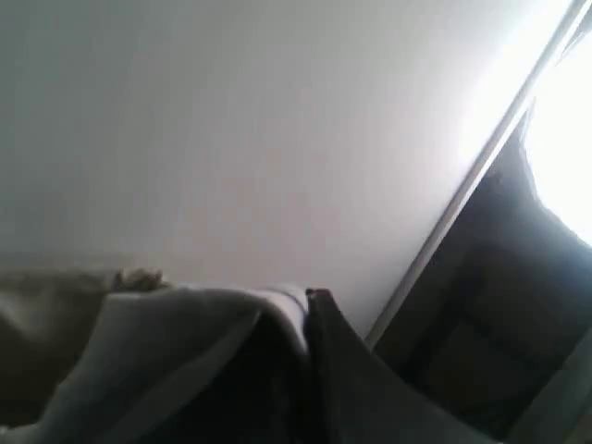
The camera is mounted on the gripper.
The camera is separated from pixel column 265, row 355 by 8 cm.
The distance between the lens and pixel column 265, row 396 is 7 cm.
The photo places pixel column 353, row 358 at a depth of 8 cm.
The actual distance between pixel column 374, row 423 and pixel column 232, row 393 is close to 2 cm.
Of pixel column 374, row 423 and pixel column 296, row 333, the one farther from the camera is pixel column 296, row 333.
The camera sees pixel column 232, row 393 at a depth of 7 cm.
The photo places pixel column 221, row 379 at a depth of 8 cm.
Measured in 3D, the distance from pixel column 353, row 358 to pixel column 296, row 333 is 2 cm.
